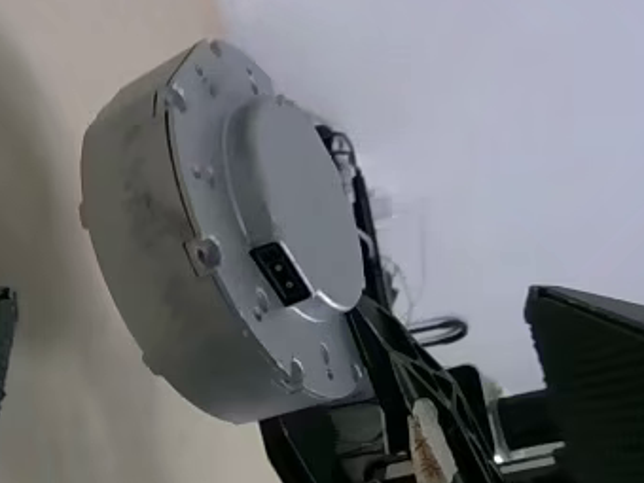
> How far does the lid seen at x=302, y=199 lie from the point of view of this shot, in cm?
15.9 cm
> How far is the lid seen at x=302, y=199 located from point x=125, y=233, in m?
0.041 m
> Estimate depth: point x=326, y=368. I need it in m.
0.152 m
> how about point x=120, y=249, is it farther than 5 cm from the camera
Yep
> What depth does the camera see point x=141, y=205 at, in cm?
13.0 cm
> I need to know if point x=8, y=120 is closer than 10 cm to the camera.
Nope
